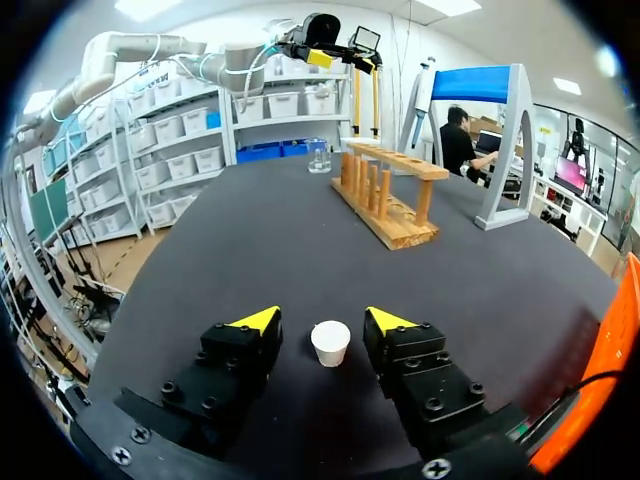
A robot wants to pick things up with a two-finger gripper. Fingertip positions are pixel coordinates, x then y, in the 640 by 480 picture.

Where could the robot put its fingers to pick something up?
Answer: [[297, 351], [364, 348]]

